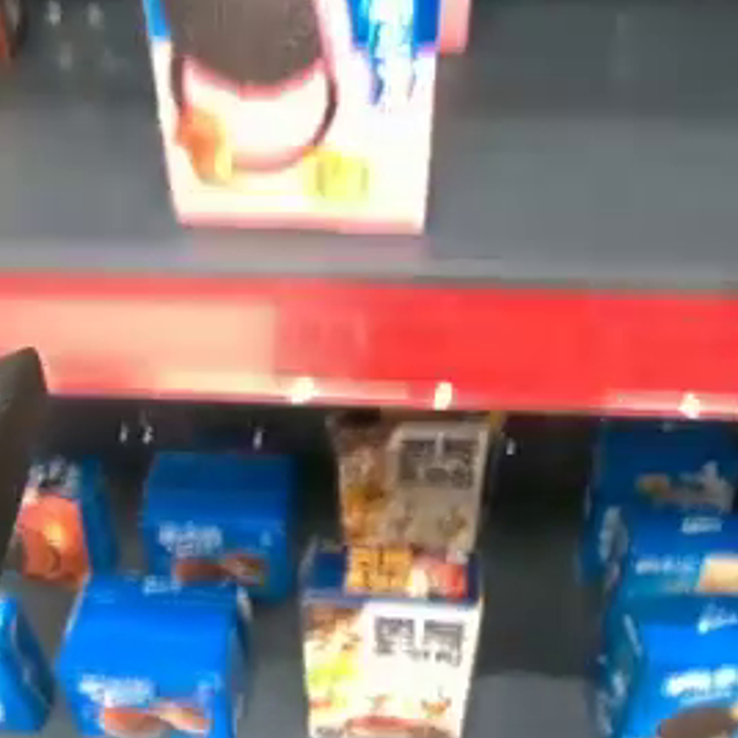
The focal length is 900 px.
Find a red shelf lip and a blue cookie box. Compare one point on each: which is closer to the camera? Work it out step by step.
Red shelf lip: at (419, 342), depth ≈ 31.5 cm
Blue cookie box: at (695, 651), depth ≈ 51.5 cm
Depths: 31.5 < 51.5
Answer: red shelf lip
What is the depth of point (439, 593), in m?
0.51
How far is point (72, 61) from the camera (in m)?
0.46
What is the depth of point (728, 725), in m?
0.55
